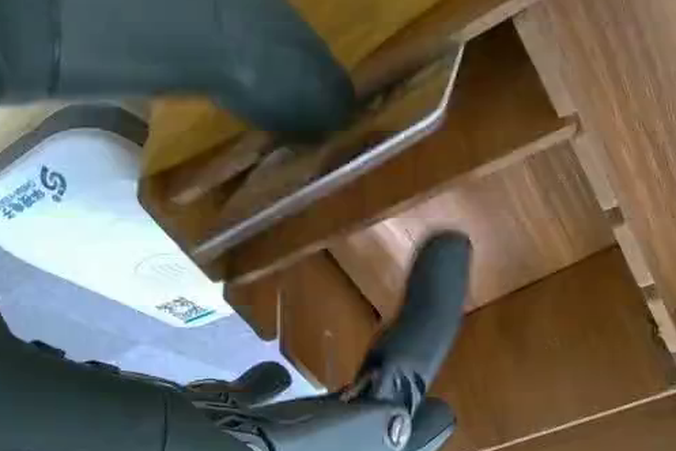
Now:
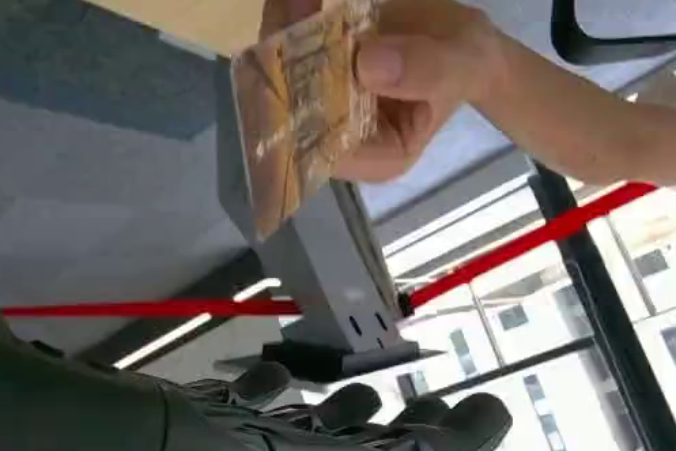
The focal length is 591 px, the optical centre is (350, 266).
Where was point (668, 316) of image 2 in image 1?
out of view
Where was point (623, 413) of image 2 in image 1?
out of view
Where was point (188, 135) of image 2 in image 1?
hidden
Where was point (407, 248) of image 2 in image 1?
out of view
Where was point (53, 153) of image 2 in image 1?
hidden
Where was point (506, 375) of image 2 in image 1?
out of view
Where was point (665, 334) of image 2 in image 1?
out of view
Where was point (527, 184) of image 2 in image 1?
hidden
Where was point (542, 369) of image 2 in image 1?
out of view
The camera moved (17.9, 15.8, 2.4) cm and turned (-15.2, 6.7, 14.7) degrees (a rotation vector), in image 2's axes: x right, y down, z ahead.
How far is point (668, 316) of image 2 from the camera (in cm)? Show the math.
In image 1: out of view, so can't triangulate
Depth ≈ 279.1 cm
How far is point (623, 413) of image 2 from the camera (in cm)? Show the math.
In image 1: out of view, so can't triangulate
Depth ≈ 296.6 cm
